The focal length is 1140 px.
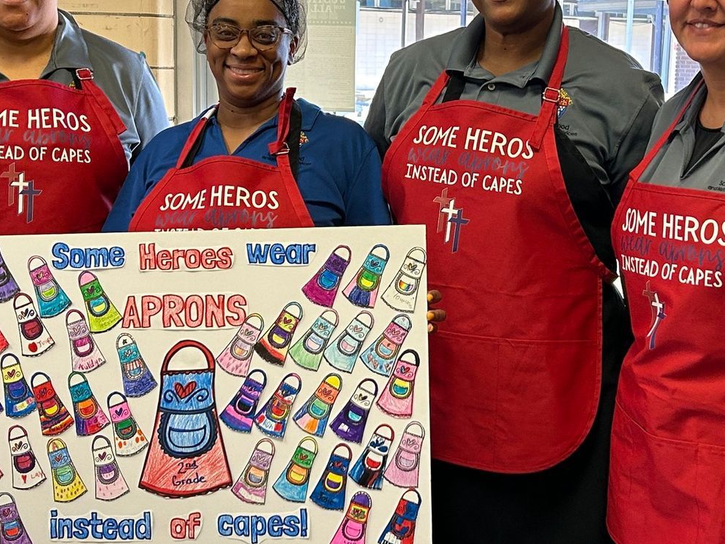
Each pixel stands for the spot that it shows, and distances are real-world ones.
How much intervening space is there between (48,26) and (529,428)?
3.76 feet

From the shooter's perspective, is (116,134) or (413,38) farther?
(413,38)

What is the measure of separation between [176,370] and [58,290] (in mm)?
235

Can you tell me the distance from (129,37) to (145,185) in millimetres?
1274

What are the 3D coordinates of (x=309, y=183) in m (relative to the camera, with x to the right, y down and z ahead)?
(-0.09, -0.15, 1.93)

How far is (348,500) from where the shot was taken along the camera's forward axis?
1.82 metres

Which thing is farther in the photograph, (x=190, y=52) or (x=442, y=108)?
(x=190, y=52)

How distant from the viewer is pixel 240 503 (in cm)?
184

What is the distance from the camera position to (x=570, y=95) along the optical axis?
74.6 inches

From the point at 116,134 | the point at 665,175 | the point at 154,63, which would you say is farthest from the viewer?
the point at 154,63

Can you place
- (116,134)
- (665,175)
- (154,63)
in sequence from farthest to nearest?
(154,63) > (116,134) > (665,175)

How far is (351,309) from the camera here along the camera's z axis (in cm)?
181

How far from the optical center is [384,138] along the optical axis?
2.10 meters

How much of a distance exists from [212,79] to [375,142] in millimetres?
1399

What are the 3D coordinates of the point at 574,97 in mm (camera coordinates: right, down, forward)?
(356, -293, 1897)

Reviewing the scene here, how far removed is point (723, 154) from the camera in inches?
64.7

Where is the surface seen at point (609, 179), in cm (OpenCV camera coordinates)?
(42, -16, 190)

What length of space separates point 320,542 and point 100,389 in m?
0.43

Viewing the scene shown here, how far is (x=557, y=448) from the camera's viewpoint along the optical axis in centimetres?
190

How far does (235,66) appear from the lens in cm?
193

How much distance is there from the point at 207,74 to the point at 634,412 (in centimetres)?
192

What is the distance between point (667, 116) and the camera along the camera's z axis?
1782 millimetres
